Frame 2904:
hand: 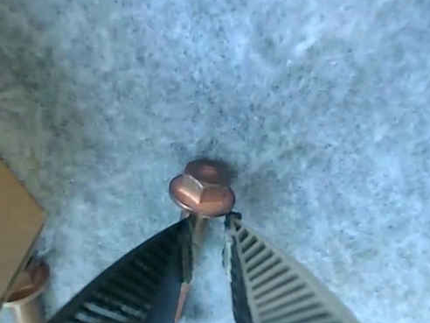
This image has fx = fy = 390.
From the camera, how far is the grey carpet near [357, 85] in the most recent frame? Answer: 11.5cm.
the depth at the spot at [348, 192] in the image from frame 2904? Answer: 13.3cm.
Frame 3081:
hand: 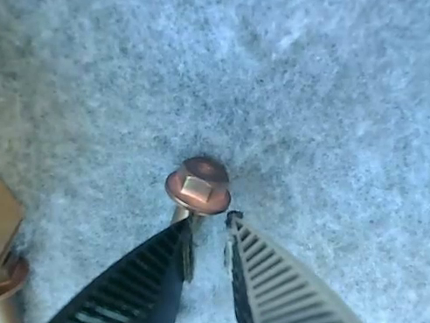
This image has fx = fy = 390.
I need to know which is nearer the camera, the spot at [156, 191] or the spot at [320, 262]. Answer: The spot at [156, 191].
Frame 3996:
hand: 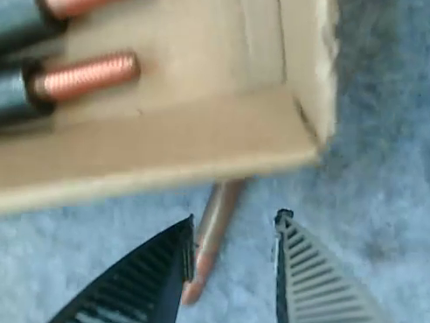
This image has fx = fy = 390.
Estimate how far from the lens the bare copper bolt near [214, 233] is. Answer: 14.3cm.
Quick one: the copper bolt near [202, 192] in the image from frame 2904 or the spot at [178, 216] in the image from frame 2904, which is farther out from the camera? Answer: The spot at [178, 216] in the image from frame 2904.
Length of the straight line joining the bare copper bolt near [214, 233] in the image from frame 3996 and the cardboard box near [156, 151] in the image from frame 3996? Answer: 5.6cm.
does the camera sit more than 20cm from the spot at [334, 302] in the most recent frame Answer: No.
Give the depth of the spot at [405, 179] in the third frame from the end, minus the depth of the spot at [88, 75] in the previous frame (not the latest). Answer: 2.1cm.
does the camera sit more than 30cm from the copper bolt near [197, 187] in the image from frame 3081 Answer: No.
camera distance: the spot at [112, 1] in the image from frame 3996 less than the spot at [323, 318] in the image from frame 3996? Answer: No.
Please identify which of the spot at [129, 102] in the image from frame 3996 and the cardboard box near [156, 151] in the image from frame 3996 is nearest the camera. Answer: The cardboard box near [156, 151] in the image from frame 3996.
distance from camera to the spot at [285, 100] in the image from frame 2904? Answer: 11.7cm.
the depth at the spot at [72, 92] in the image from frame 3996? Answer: 12.1cm.
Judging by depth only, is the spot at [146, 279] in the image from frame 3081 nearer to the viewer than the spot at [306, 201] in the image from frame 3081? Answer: Yes.
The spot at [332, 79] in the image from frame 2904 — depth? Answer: 11.4cm.
